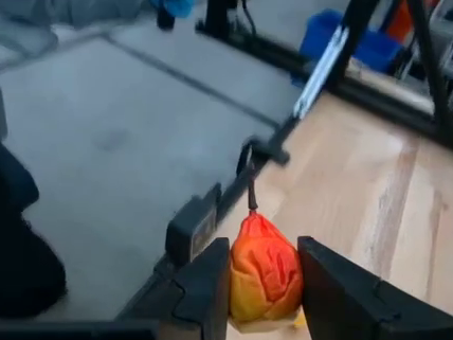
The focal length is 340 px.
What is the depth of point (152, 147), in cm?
161.4
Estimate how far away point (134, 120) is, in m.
1.726
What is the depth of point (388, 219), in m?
0.430
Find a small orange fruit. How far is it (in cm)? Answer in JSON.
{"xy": [265, 278], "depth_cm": 9.2}
